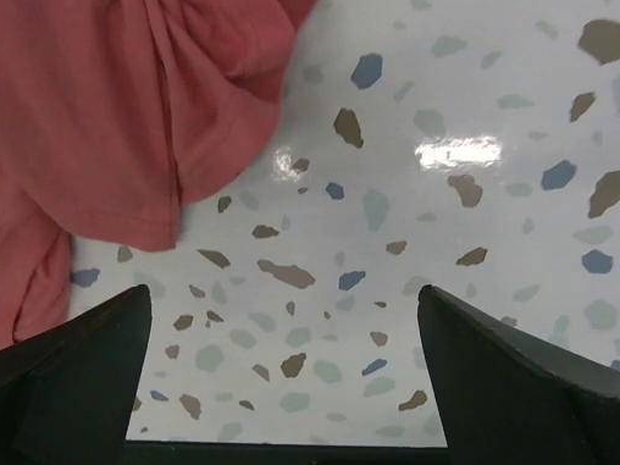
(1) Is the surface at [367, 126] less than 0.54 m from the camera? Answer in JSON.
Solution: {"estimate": true}
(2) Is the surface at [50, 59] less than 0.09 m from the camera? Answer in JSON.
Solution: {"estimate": false}
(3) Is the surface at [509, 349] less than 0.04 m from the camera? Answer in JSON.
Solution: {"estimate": false}
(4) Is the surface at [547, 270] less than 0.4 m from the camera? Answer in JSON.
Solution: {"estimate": true}
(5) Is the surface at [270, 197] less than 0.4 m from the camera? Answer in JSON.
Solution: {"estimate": true}
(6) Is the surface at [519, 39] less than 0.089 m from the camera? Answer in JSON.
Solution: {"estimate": false}
